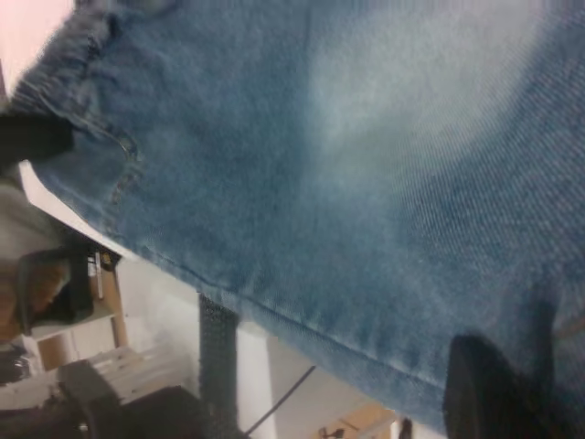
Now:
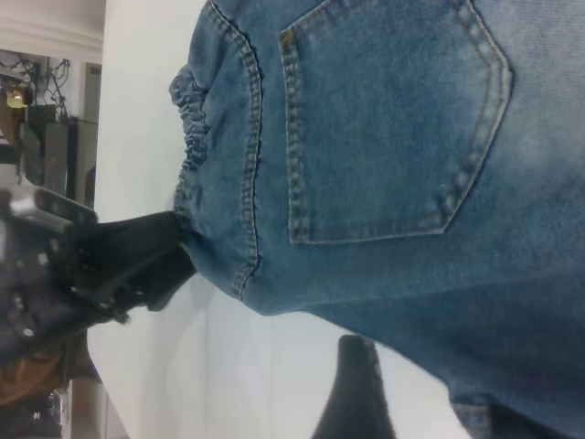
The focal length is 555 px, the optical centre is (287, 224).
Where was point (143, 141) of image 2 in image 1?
out of view
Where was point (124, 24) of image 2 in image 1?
out of view
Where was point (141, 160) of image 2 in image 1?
out of view
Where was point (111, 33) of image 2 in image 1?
out of view
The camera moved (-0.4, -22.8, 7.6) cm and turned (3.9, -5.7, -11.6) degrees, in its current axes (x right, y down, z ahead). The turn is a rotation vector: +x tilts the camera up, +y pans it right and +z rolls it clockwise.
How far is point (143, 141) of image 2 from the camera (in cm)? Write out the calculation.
Same point in image 1: out of view, so can't triangulate
Estimated depth ~ 59.7 cm
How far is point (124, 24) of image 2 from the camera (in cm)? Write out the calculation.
Same point in image 1: out of view, so can't triangulate
Estimated depth ~ 65.8 cm
